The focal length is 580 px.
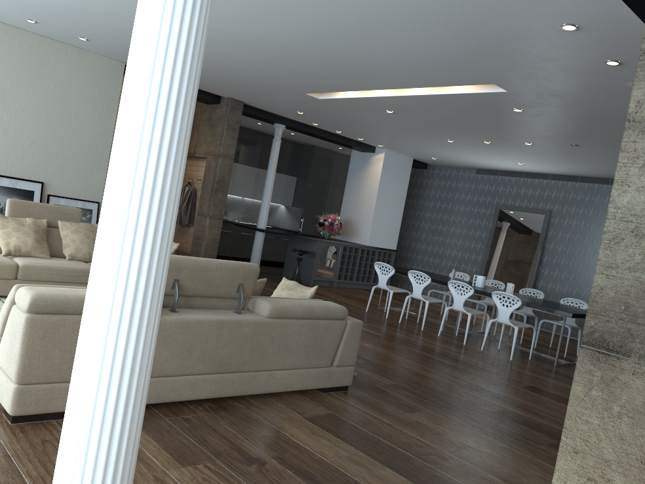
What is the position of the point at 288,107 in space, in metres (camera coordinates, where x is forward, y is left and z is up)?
(9.38, 0.55, 2.17)

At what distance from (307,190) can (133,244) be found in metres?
12.6

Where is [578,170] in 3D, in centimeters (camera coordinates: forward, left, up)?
(1025, -453, 127)

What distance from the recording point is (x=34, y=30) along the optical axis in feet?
24.0

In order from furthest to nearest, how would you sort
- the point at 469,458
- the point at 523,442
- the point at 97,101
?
the point at 97,101 > the point at 523,442 > the point at 469,458

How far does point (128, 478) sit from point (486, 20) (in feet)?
13.0

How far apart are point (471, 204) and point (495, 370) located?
255 inches

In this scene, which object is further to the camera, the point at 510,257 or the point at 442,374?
the point at 510,257

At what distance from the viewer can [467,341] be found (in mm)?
8219

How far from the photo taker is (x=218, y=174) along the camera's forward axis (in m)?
9.54

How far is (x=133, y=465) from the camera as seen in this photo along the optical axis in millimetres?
1400

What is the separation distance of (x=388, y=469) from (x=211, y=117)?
768 centimetres

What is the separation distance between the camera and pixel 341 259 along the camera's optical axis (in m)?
11.8

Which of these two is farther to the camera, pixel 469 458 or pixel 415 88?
pixel 415 88

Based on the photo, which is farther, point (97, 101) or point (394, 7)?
point (97, 101)

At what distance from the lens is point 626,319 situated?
2491mm

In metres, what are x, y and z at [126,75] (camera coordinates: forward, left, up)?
(1.33, 0.44, 0.38)

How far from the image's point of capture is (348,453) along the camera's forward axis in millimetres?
3471

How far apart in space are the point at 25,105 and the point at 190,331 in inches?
213

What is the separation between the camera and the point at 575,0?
367 cm

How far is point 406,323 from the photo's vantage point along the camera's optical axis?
28.9 ft

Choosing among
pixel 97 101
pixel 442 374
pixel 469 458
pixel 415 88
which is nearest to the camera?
pixel 469 458

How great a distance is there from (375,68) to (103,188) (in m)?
4.44
